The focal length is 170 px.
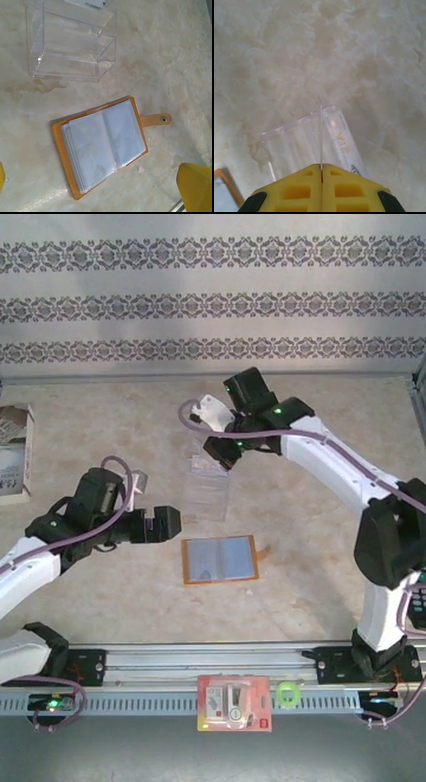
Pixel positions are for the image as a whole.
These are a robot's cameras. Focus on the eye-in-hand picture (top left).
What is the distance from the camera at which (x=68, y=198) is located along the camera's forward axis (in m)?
0.220

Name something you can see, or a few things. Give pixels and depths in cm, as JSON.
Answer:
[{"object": "card holder", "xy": [101, 143], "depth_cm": 25.2}]

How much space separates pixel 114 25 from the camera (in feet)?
1.027

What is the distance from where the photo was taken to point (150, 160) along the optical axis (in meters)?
0.327

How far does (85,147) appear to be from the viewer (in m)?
0.236

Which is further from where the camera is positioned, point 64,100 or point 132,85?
point 132,85

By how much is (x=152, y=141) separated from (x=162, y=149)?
0.107 feet

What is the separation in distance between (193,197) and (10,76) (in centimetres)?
20.5

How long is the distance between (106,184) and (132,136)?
0.086 m

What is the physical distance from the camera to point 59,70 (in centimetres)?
23.6

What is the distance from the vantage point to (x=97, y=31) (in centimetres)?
28.8

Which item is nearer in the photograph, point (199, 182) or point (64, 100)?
point (199, 182)

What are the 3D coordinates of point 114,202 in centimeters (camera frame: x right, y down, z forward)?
(1.3, 14.7, 26.4)

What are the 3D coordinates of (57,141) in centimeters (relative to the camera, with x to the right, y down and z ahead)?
(-6.2, 4.5, 21.5)

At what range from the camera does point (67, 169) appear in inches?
8.63

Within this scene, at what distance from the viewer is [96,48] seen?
0.282m

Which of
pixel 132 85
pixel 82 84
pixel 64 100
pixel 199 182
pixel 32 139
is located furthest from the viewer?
pixel 132 85

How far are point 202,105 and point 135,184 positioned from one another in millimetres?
305
